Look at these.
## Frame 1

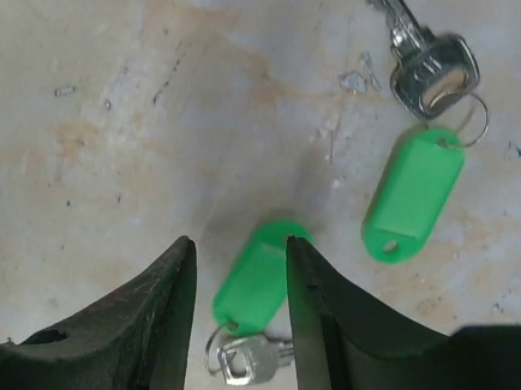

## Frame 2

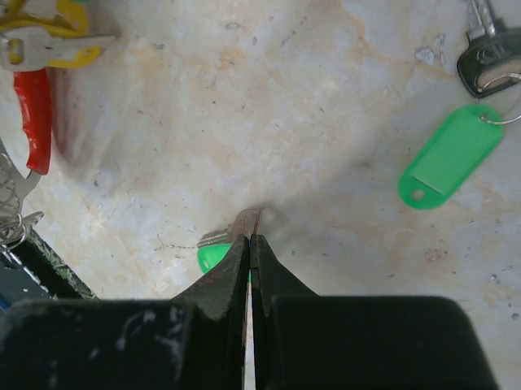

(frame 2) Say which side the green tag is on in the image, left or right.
Right.
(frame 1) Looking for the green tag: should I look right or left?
Right.
